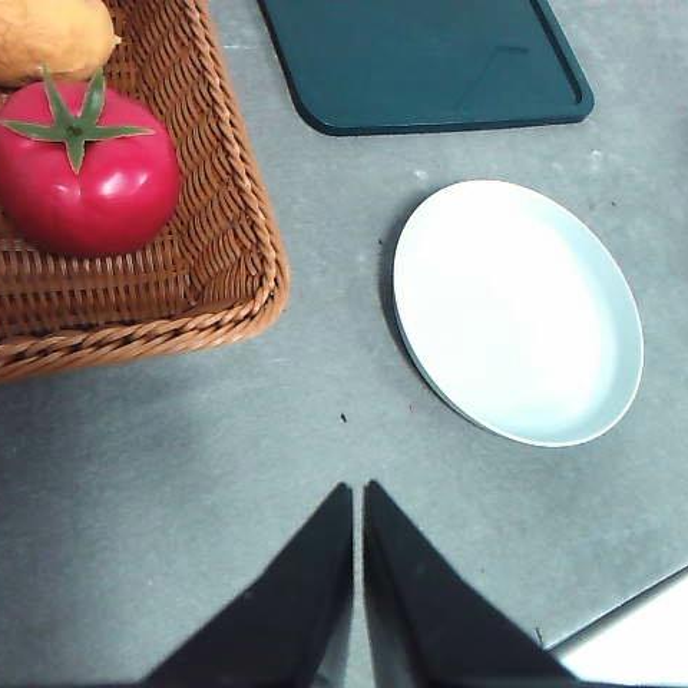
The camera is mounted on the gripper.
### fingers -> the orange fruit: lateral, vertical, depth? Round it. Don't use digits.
Left by seven inches, up by four inches and forward by nine inches.

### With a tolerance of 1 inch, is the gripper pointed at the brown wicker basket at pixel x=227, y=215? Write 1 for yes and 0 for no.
0

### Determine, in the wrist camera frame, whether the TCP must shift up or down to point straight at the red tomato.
Up.

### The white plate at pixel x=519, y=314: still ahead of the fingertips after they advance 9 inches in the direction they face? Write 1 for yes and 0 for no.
1

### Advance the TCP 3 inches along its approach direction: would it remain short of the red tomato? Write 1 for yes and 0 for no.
1

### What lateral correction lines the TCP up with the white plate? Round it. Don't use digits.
Right by four inches.

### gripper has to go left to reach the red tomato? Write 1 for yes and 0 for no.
1

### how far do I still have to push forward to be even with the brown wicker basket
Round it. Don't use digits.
Nine inches.

